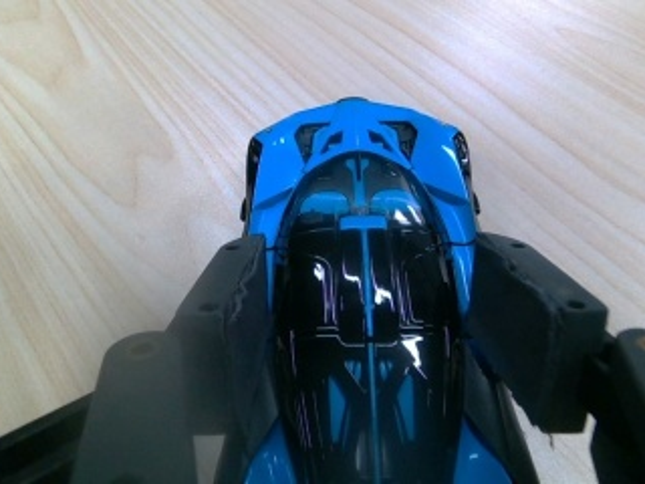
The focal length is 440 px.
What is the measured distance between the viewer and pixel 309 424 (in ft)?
0.278

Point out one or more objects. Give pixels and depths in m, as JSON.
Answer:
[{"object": "car", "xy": [363, 190], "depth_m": 0.122}]

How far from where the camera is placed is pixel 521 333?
0.073 meters

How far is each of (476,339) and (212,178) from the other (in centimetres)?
11.0

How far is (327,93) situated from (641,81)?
4.86 inches

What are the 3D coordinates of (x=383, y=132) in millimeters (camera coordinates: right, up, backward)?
(19, 35, -138)

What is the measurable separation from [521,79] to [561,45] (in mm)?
28

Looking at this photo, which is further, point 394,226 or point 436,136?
point 436,136

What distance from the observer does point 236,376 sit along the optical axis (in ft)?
0.231

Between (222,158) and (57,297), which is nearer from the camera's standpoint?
(57,297)

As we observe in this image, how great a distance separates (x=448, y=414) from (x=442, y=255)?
0.034 m

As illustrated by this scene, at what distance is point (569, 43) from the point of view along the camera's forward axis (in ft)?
0.592

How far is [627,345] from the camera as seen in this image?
61 mm

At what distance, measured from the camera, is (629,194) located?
0.144 meters

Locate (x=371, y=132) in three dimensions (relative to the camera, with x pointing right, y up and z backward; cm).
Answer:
(1.6, 3.4, -13.7)

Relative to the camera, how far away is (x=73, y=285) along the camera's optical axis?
143 mm

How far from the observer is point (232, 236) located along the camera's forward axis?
147 millimetres

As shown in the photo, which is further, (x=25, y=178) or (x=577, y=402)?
(x=25, y=178)
